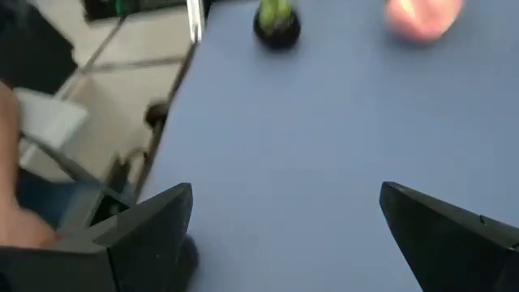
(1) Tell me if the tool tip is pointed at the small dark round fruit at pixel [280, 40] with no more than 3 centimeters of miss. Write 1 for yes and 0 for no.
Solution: 0
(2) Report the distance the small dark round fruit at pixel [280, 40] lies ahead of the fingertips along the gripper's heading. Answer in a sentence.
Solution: The fingertips would come level with the small dark round fruit at pixel [280, 40] after a forward move of 260 millimeters.
